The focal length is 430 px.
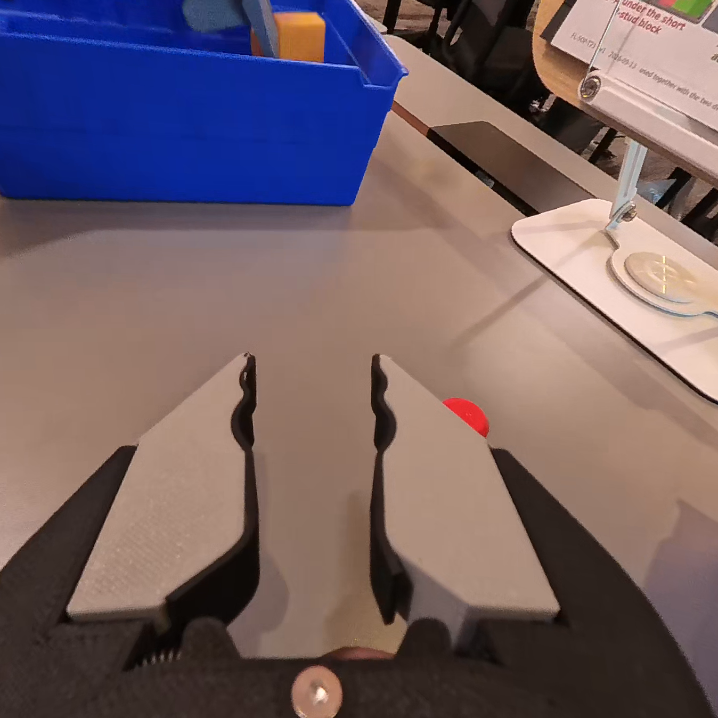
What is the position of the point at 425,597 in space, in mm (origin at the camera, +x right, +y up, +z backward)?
(10, -37, -65)

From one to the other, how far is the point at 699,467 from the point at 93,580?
1.102 ft

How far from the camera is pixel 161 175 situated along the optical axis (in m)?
0.31

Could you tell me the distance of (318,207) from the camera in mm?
374

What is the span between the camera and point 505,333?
324 mm

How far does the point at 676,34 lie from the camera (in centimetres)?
28.0

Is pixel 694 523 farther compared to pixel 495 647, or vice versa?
pixel 694 523

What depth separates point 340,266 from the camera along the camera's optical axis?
0.33m

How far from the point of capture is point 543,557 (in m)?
0.07

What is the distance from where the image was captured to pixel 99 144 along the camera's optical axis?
28.1 centimetres

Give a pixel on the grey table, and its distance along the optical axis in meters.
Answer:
(24, 331), 0.228 meters

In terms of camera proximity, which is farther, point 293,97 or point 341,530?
point 293,97

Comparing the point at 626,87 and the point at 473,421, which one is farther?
the point at 626,87

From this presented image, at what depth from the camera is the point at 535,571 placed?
0.07m

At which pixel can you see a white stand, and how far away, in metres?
[669,297], 0.382 metres

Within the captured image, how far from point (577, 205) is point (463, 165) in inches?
4.75

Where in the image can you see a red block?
(465, 416)

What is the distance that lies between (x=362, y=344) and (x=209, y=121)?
0.18m

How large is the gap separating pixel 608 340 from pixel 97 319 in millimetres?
356

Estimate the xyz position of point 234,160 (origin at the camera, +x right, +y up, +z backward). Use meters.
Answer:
(-0.092, 0.142, -0.318)
